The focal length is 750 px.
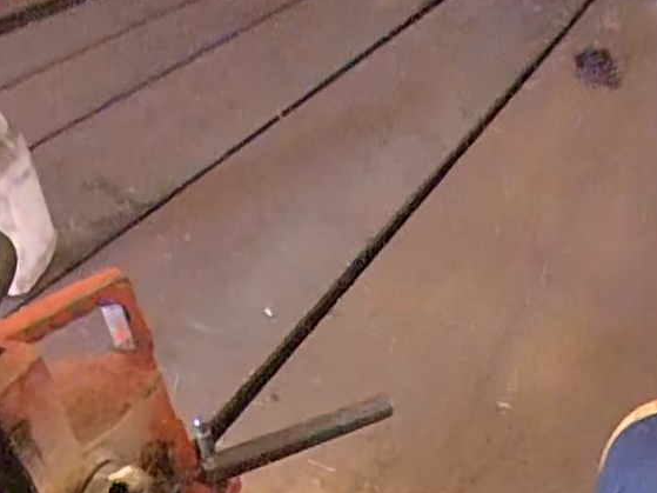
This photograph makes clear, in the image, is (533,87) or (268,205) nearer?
(268,205)

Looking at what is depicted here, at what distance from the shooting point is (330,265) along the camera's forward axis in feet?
5.844

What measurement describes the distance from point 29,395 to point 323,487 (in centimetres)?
54.4

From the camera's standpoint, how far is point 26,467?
1.389 ft

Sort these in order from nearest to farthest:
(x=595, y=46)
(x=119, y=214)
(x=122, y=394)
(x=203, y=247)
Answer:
(x=122, y=394) < (x=119, y=214) < (x=203, y=247) < (x=595, y=46)

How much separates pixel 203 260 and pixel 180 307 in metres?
0.118

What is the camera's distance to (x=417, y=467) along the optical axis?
0.934 meters

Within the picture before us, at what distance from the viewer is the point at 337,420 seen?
649 millimetres

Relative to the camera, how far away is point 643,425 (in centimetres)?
36.6

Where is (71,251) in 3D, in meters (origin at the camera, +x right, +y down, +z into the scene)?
(-0.503, 0.009, 1.448)

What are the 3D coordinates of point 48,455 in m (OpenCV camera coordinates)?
(-0.163, 0.122, 0.432)

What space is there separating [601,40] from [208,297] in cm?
145.7

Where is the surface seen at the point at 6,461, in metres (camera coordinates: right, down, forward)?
(-0.181, 0.121, 0.417)

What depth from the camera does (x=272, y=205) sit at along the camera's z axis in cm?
159.2

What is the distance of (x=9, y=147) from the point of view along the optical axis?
1154mm

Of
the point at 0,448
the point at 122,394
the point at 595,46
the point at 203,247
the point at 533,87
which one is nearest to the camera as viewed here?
the point at 0,448

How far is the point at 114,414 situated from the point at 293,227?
1.145m

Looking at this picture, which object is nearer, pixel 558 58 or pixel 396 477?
pixel 396 477

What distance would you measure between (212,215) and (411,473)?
0.830 meters

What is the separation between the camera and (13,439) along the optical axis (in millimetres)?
412

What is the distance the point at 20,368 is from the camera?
408 millimetres

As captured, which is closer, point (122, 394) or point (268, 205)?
point (122, 394)

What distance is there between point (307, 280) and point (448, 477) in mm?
941
